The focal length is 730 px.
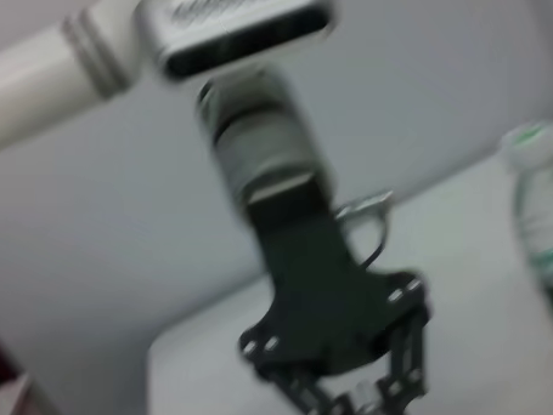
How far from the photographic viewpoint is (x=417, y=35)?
85.5 centimetres

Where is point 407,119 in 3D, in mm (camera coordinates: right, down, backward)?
(160, -107, -887)

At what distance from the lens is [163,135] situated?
84.5 centimetres

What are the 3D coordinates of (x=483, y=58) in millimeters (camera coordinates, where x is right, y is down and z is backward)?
(249, -180, -876)

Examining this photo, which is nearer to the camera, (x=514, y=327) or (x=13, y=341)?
(x=514, y=327)

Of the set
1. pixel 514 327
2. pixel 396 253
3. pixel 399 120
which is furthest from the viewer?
pixel 399 120

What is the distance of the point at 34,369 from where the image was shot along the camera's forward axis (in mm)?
922

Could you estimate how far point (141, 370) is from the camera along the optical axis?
0.94 m

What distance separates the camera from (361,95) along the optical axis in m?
0.87

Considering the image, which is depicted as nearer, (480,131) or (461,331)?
(461,331)

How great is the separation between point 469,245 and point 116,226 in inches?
16.06

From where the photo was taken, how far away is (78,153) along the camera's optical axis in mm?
843

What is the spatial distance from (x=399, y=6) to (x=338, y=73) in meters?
0.10

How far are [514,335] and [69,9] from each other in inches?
22.49

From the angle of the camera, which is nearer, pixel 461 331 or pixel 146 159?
pixel 461 331

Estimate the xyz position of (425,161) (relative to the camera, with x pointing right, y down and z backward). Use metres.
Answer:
(0.187, -0.057, -0.909)

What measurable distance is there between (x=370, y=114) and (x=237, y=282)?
0.26m

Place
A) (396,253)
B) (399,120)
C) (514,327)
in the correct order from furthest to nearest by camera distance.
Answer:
(399,120)
(396,253)
(514,327)

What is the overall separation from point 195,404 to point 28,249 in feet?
1.01

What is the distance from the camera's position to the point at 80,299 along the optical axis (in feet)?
2.95

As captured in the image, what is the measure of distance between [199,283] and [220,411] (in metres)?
0.27

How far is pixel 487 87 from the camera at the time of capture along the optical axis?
889mm

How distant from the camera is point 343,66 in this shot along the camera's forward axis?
0.85 meters
